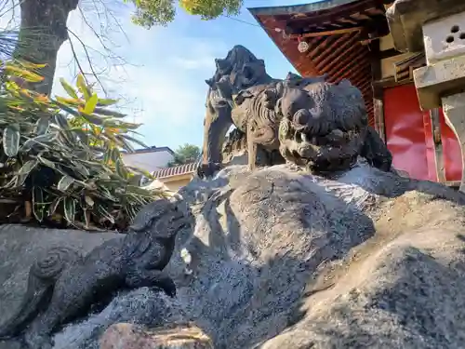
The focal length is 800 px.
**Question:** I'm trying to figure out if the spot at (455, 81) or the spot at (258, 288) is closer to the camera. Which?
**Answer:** That's the spot at (258, 288).

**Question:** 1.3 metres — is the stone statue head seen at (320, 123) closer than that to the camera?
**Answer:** nope

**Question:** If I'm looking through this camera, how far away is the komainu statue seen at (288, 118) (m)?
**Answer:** I'd estimate 3.2 metres.

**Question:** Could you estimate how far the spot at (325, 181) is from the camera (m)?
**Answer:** About 3.2 metres from the camera.

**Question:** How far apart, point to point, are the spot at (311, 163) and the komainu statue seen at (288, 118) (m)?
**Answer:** Approximately 0.2 metres.

